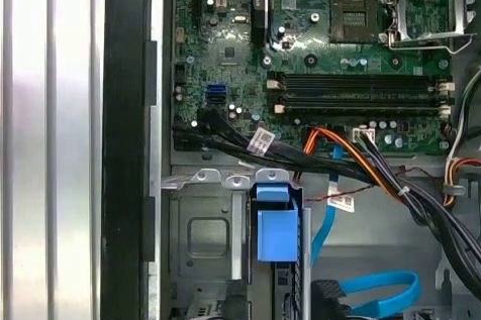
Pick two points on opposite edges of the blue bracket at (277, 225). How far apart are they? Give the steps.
True size ~ 3.9 cm
Opposite edges: (277, 184), (277, 260)
Size in pixels = 260 - 184 = 76 px
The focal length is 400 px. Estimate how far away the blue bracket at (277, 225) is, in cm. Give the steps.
Distance = focal length * true size / size in pixels = 400 * 3.9 / 76 = 20.5 cm
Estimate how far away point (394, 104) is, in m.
0.34
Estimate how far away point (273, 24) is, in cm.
35.1
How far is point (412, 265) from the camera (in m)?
0.36
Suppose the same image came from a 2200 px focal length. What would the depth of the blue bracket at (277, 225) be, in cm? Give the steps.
Distance = focal length * true size / size in pixels = 2200 * 3.9 / 76 = 112.9 cm
